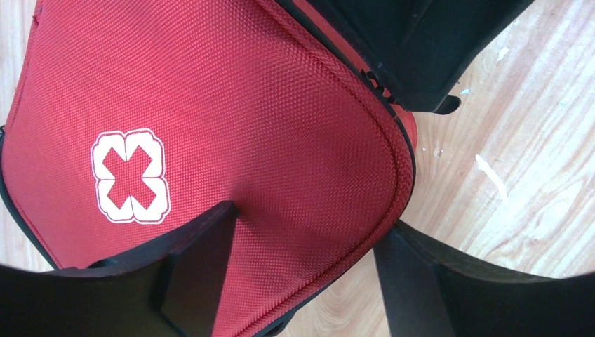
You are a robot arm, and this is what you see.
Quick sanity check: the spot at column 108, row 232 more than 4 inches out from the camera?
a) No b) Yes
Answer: b
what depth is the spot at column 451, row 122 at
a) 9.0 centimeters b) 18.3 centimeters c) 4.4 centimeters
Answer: b
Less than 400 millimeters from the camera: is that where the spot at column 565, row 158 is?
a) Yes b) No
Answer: a
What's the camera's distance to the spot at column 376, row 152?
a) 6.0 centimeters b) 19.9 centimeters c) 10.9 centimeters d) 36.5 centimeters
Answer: c
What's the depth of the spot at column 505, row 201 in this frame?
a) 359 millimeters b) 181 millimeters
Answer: b
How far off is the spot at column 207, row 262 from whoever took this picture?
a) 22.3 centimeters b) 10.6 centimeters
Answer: b
